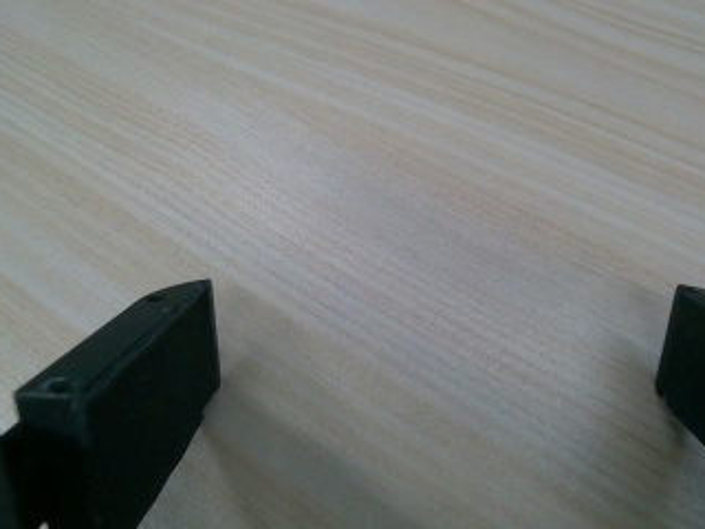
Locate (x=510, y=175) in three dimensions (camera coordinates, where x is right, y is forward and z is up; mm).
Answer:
(41, 122, 23)

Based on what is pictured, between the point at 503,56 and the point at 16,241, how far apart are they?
141 millimetres

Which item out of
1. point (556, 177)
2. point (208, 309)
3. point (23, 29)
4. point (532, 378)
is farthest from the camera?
point (23, 29)

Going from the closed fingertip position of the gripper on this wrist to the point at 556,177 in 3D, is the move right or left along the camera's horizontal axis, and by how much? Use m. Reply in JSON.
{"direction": "right", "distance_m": 0.035}

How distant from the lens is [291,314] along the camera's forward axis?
0.108 meters

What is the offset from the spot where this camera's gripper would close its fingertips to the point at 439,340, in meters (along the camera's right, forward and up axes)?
(0.002, -0.008, -0.010)

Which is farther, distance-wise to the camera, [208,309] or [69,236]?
[69,236]

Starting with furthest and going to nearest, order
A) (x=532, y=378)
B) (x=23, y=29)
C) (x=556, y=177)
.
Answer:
(x=23, y=29)
(x=556, y=177)
(x=532, y=378)

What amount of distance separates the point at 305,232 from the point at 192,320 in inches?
1.93

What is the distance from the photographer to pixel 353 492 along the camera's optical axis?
0.091 m

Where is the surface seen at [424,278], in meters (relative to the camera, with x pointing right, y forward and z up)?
(0.017, 0.110, -0.003)

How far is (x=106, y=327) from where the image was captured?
0.212ft

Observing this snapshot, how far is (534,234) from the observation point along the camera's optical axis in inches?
4.47

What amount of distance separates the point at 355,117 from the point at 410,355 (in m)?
0.069

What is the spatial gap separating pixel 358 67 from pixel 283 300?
0.076m

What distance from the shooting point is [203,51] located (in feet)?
0.489

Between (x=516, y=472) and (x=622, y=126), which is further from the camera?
(x=622, y=126)

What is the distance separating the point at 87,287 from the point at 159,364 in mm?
62

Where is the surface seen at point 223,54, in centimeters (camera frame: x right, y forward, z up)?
(-3.9, 14.8, 6.4)

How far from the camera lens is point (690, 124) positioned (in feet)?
0.414

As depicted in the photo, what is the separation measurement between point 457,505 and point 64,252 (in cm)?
10.5

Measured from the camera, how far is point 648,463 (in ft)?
0.293

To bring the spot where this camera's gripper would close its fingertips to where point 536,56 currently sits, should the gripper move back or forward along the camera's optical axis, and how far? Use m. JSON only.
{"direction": "forward", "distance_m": 0.030}

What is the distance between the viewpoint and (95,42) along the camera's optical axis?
0.502ft

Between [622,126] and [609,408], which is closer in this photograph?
[609,408]

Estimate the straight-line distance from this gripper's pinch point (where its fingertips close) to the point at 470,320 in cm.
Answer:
1.2

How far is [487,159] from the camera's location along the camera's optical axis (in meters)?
0.125
